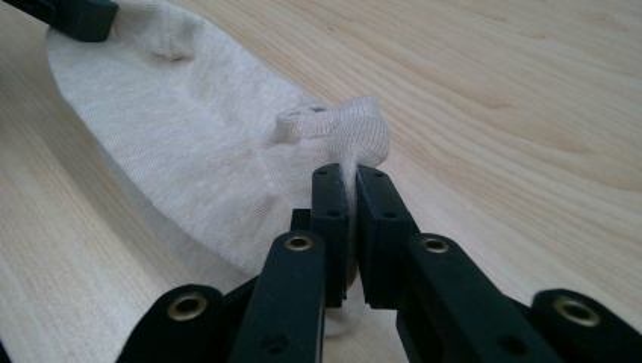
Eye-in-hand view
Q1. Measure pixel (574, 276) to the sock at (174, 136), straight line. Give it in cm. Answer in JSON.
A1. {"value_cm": 18.2}

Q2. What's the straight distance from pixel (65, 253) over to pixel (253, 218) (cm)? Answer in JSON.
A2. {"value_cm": 10.3}

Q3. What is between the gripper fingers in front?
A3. Part of the light-coloured fabric is pinched between the gripper fingers.

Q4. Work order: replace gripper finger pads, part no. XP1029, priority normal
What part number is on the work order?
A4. XP1029

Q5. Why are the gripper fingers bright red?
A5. They're black, not red.

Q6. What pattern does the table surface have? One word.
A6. Woodgrain

